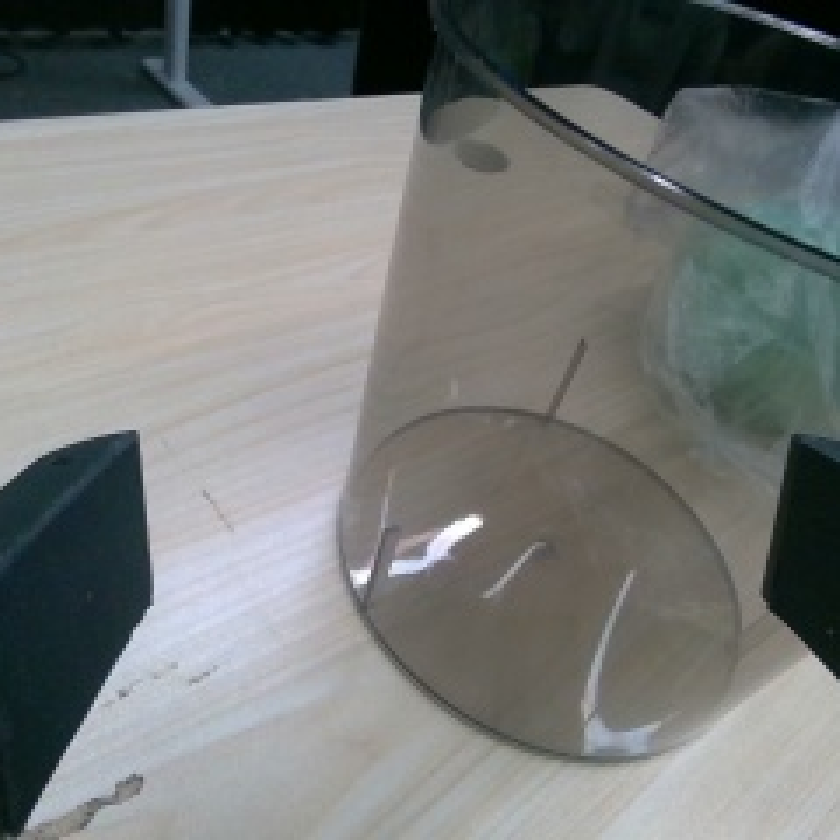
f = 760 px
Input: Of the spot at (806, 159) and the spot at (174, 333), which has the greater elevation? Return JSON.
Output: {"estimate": "spot at (806, 159)"}
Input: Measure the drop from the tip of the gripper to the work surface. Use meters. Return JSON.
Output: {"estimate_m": 0.118}
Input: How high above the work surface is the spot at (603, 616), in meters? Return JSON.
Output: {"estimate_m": 0.068}
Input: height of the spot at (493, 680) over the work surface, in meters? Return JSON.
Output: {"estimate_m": 0.025}
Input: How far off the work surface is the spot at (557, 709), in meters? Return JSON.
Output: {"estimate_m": 0.025}
